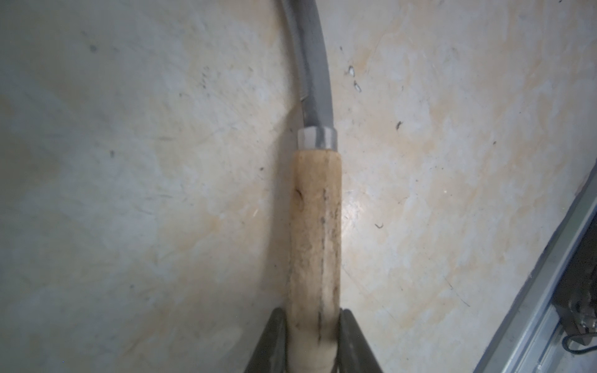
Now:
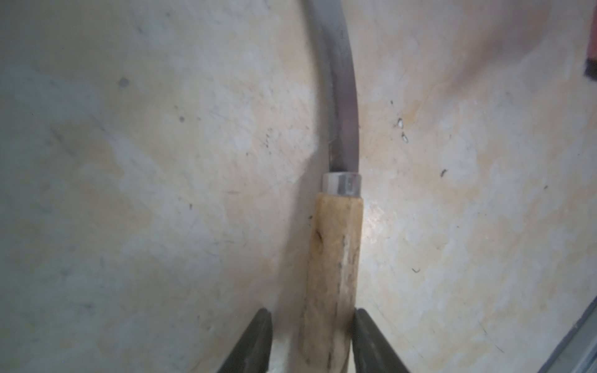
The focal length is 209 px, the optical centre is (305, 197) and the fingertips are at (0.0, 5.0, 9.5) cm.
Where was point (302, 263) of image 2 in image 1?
[256, 220]
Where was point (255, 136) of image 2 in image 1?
[189, 75]
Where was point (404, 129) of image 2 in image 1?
[356, 78]
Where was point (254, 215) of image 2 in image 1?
[194, 165]
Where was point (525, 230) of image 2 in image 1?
[479, 184]
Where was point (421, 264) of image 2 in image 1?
[383, 219]
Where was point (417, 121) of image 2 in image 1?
[369, 70]
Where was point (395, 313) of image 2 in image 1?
[362, 272]
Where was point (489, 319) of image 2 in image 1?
[454, 274]
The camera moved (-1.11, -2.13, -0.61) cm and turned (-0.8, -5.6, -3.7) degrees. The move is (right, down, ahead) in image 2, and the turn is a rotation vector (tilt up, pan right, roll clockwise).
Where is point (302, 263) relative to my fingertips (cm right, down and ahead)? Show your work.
In image 1: (256, 220)
Lens distortion: small
With the camera's turn undone = (256, 220) rotated by (0.8, 5.6, 3.7) degrees = (276, 214)
Disparity in y = 214 − 263 = -49 px
Pixels from centre = 214 − 197 = 17 px
Depth = (focal length × move down − pixels from centre × move ahead) ÷ disparity = (209 × (-2.13) − 17 × (-0.61)) ÷ (-49) = (-445.17 − (-10.37)) ÷ (-49) = -434.8 ÷ (-49) = 8.9 cm
Right of the camera ≈ -0.1 cm
Down from the camera ≈ 2.6 cm
From the fingertips = (right, down, depth) − fingertips = (-0.1, 2.6, 8.9) − (0.0, 5.0, 9.5) = (-0.1, -2.4, -0.6) cm
If I closed now, would that point be between the fingertips? no
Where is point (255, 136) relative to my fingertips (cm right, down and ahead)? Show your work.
In image 1: (189, 75)
Lens distortion: small
With the camera's turn undone = (189, 75) rotated by (0.8, 5.6, 3.7) degrees = (221, 70)
Disparity in y = 70 − 136 = -66 px
Pixels from centre = 70 − 197 = -127 px
Depth = (focal length × move down − pixels from centre × move ahead) ÷ disparity = (209 × (-2.13) − (-127) × (-0.61)) ÷ (-66) = (-445.17 − 77.47) ÷ (-66) = -522.64 ÷ (-66) = 7.9 cm
Right of the camera ≈ -1.9 cm
Down from the camera ≈ -2.1 cm
From the fingertips = (right, down, depth) − fingertips = (-1.9, -2.1, 7.9) − (0.0, 5.0, 9.5) = (-1.9, -7.1, -1.6) cm
If I closed now, would that point be between the fingertips? no
